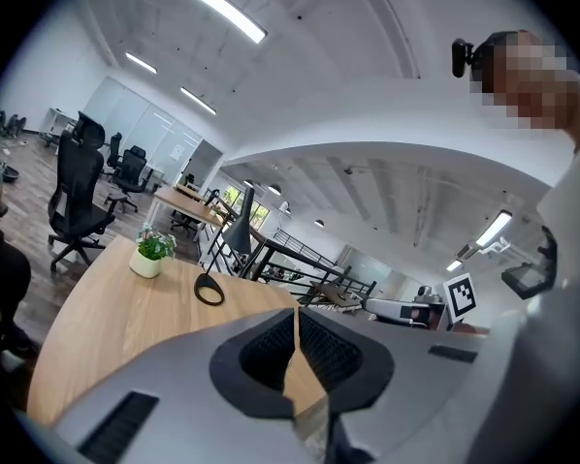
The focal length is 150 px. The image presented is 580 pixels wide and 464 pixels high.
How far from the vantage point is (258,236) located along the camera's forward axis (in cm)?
152.3

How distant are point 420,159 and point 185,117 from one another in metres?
5.741

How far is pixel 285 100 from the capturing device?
97.46 inches

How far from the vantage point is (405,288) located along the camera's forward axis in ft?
14.839

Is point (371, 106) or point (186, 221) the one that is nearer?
point (371, 106)

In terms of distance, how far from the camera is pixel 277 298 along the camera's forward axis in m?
0.958

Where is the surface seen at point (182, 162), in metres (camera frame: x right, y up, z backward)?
(-3.459, 2.248, -3.874)

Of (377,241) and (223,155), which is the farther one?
(377,241)

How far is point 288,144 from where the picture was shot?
192.1 cm

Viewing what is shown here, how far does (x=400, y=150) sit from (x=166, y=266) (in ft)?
5.316

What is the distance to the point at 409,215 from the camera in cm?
333.5

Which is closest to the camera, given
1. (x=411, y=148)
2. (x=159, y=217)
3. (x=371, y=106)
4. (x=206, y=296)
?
(x=206, y=296)

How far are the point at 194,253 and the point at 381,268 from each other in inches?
255.42

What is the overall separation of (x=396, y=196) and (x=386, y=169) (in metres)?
0.895

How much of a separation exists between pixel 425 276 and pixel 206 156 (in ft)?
28.940

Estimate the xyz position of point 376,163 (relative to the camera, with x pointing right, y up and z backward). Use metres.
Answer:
(1.814, 1.461, -2.627)

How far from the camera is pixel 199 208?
207.8cm

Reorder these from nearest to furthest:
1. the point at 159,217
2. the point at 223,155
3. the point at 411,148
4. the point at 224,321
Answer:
1. the point at 224,321
2. the point at 411,148
3. the point at 159,217
4. the point at 223,155

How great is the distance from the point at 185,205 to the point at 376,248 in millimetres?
6183

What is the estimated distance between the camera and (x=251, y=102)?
3.000 metres

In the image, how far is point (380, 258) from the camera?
5.226m

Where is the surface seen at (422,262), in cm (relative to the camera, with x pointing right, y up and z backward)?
(488.7, -114.8, -419.5)

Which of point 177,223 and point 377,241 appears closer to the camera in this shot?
point 177,223
